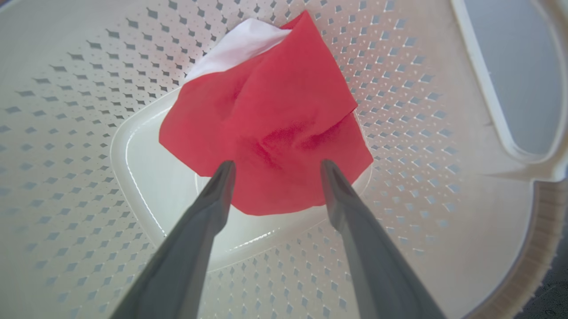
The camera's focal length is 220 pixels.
1. Camera-to-red garment at (275,111) range? Measure in meters.
0.14 m.
2. What's the distance to pixel (330,292) from the camera position? Measure in meters.
0.16 m.
3. Which would the camera see as farther away: pixel (460,230) or pixel (461,64)?
Pixel (460,230).
4. Find the distance between pixel (215,143) and the camera. Measure in meters.
0.15 m.
5. Which is nearer in depth, pixel (428,53) or pixel (167,222)?
Pixel (428,53).
6. Pixel (515,171) — depth? Measure in meters.
0.11 m.
7. How far is pixel (330,292) from the red garment at (275,111)? Measure in meters.
0.14 m.
